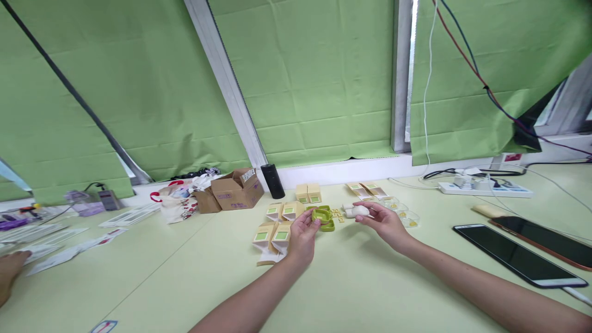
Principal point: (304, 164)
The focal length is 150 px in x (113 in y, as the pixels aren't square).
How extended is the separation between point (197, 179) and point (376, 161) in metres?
0.903

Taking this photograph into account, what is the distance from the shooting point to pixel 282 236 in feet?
1.330

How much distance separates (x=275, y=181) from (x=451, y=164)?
0.877 meters

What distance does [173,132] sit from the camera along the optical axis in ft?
2.586

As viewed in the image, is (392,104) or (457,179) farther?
(392,104)

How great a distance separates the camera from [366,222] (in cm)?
34.2

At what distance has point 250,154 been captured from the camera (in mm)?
816

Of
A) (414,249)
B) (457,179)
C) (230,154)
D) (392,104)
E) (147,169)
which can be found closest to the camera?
(414,249)

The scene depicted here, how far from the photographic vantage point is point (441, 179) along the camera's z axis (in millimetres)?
710

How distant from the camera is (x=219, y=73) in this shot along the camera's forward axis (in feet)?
2.084

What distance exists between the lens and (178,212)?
66.5 centimetres

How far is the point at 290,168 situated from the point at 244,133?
336mm

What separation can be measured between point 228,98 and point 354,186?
783 mm

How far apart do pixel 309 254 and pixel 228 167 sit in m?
0.784

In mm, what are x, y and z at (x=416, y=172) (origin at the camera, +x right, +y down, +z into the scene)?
(575, 55, 759)

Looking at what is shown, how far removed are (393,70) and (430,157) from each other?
0.552m

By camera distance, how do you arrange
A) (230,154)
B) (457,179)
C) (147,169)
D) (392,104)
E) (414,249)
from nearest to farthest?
(414,249) → (457,179) → (392,104) → (230,154) → (147,169)

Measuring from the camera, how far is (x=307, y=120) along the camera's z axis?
74.4 cm

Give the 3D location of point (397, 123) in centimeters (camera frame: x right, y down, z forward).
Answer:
(45.6, -27.1, 72.4)

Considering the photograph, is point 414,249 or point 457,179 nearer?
point 414,249

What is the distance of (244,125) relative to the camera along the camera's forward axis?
738 mm

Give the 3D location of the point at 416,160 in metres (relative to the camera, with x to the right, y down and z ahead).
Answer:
(0.553, -0.030, 0.732)

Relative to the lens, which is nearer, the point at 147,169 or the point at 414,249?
the point at 414,249
